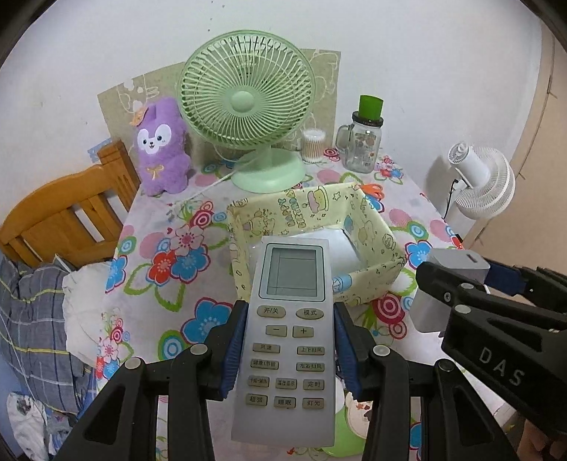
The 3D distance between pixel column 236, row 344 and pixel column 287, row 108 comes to 0.33 m.
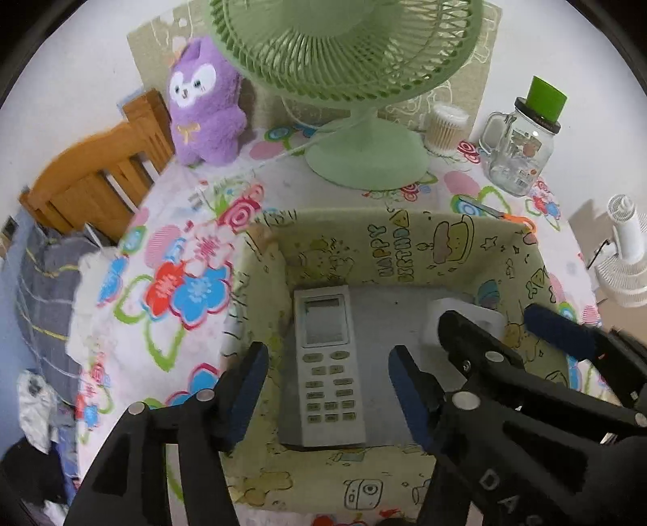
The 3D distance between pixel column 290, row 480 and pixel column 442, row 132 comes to 0.41 m.
